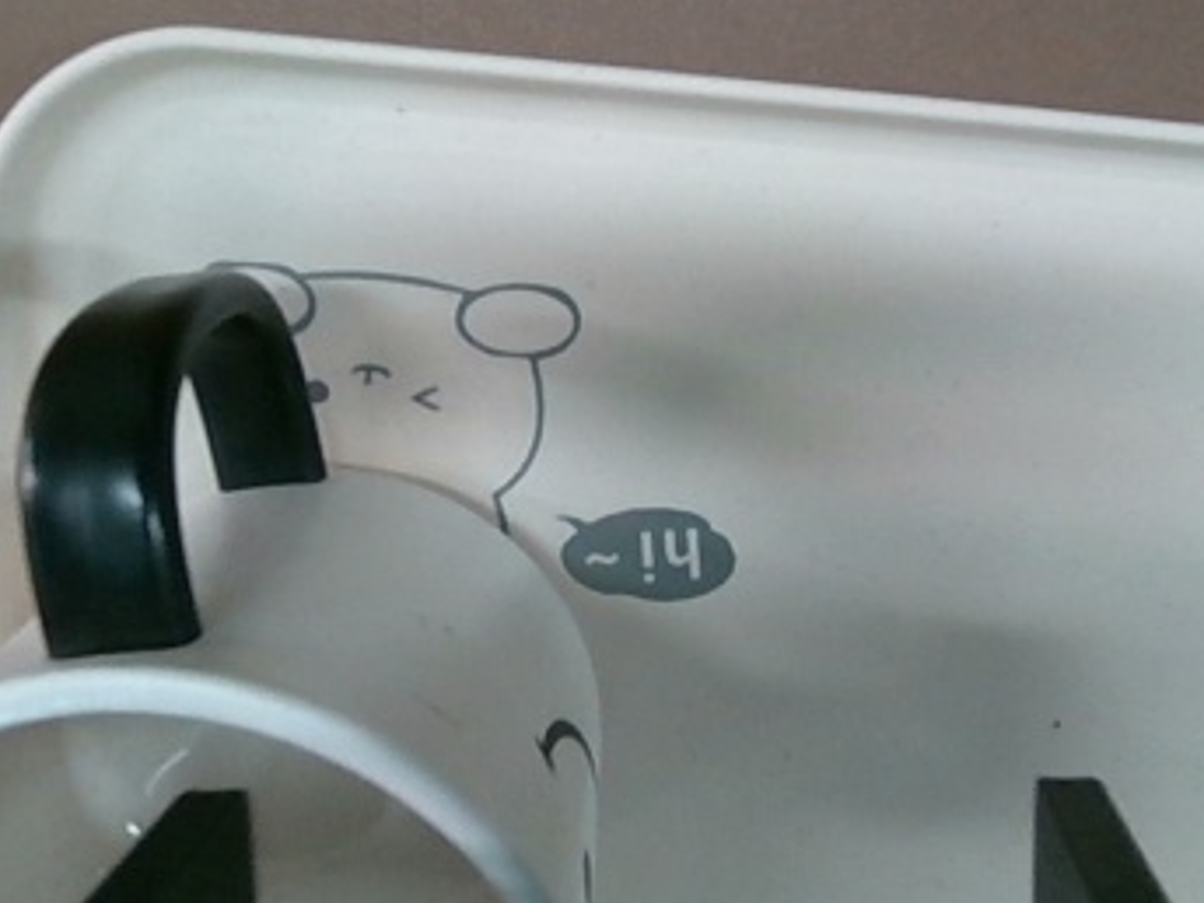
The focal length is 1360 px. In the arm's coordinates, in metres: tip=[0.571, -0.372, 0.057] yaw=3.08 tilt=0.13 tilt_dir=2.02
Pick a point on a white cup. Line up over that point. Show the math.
White cup: at (379, 677)
Going straight down, the gripper lands at: (648, 603)
Error right in the picture ≈ -0.030 m
Error up in the picture ≈ 0.024 m, ignoring height (the point only appears below the landing spot because of the viewpoint)
Picture right, in the arm's axes = (cos(yaw), sin(yaw)) = (cos(3.08), sin(3.08)) = (-0.998, 0.062)
Picture up, in the arm's axes = (-sin(yaw), cos(yaw)) = (-0.062, -0.998)
Move = error right * picture right + error up * picture up = -0.030 * (-0.998, 0.062) + 0.024 * (-0.062, -0.998) = (0.028, -0.026) m
New position = tip + move = (0.571, -0.372) + (0.028, -0.026) = (0.599, -0.398) m
Distance to move = sqrt(0.028^2 + (-0.026)^2) = 0.038 m
Lined up before the move (within 0.02 m)? 0.038 >= 0.02, so no
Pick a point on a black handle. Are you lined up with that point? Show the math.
Black handle: at (99, 484)
Going straight down, the gripper lands at: (648, 603)
Error right in the picture ≈ -0.058 m
Error up in the picture ≈ 0.047 m
Picture right, in the arm's axes = (cos(yaw), sin(yaw)) = (cos(3.08), sin(3.08)) = (-0.998, 0.062)
Picture up, in the arm's axes = (-sin(yaw), cos(yaw)) = (-0.062, -0.998)
Move = error right * picture right + error up * picture up = -0.058 * (-0.998, 0.062) + 0.047 * (-0.062, -0.998) = (0.055, -0.051) m
New position = tip + move = (0.571, -0.372) + (0.055, -0.051) = (0.626, -0.423) m
Distance to move = sqrt(0.055^2 + (-0.051)^2) = 0.075 m
Lined up (within 0.02 m)? 0.075 >= 0.02, so no
